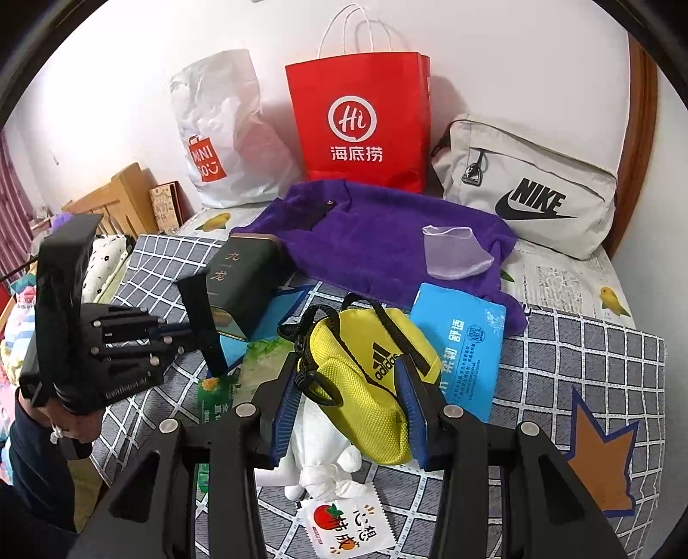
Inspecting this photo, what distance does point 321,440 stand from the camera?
16.2cm

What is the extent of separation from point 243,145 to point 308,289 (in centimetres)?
29.6

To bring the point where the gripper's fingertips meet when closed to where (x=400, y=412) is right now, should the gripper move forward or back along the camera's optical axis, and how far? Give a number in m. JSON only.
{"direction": "back", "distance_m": 0.030}

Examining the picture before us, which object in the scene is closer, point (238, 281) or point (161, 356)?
point (161, 356)

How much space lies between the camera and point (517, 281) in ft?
1.018

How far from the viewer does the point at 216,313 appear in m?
0.252

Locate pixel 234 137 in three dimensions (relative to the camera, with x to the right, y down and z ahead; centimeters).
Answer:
(-19.8, -26.7, 36.9)

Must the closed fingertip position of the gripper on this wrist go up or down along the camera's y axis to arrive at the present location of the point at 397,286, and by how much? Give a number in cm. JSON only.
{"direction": "up", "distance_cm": 4.3}

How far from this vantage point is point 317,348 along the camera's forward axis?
11.7 cm

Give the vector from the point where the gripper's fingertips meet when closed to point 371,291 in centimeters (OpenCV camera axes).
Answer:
(2.3, -3.8, 16.8)

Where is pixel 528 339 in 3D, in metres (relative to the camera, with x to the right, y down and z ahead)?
(0.199, 0.053, 0.244)

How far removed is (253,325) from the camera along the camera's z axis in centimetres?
29.0

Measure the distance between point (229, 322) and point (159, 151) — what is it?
0.812 meters

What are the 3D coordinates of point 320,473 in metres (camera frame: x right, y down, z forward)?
(-0.019, 0.122, 0.149)

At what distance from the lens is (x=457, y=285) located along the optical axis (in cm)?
29.9

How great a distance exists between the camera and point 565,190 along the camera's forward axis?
0.289 m

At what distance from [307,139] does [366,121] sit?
0.123m

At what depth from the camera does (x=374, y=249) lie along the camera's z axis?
1.186 feet

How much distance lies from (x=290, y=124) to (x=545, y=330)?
2.029ft

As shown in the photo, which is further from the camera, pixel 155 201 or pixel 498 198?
pixel 155 201

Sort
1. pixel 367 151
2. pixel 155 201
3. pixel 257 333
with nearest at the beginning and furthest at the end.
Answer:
pixel 257 333
pixel 367 151
pixel 155 201

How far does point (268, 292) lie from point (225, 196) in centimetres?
30.3

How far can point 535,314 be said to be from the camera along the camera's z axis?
256mm

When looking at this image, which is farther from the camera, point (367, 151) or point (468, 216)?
point (367, 151)

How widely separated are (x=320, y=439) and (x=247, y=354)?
0.104 m

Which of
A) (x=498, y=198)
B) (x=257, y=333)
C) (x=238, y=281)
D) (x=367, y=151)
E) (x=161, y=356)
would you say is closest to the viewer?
(x=161, y=356)

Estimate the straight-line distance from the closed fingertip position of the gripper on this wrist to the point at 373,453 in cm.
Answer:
4.6
